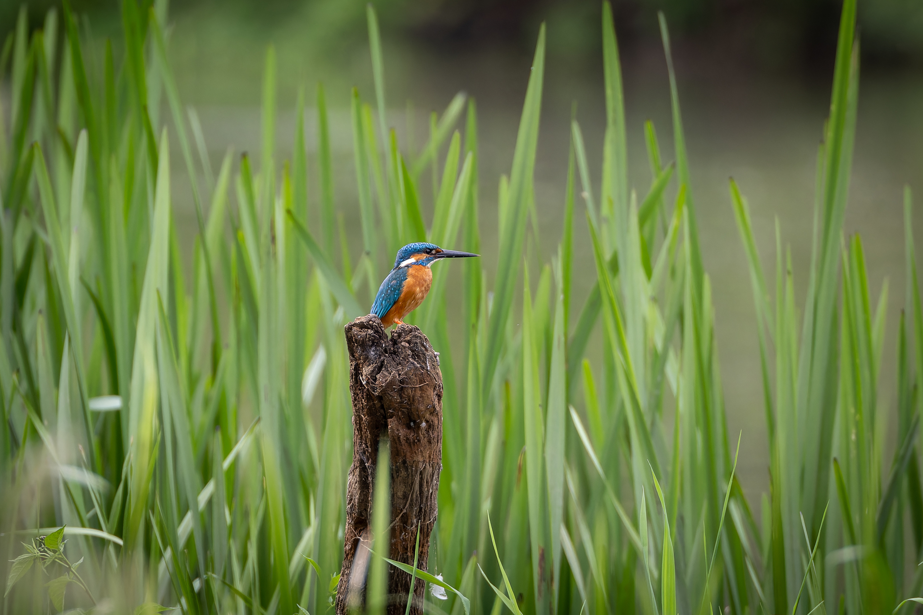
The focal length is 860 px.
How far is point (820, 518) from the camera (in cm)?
81.6
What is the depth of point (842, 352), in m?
0.799
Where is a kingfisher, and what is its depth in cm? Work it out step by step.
Pixel: (409, 281)
Edge pixels: (378, 317), (438, 246)
Span in the image = sqrt((438 - 378)^2 + (317 - 246)^2) = 93 px
Actual span: about 8.2 cm
Depth = focal length * actual span / span in the image = 860 * 8.2 / 93 = 75.8 cm
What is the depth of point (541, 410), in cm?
74.5
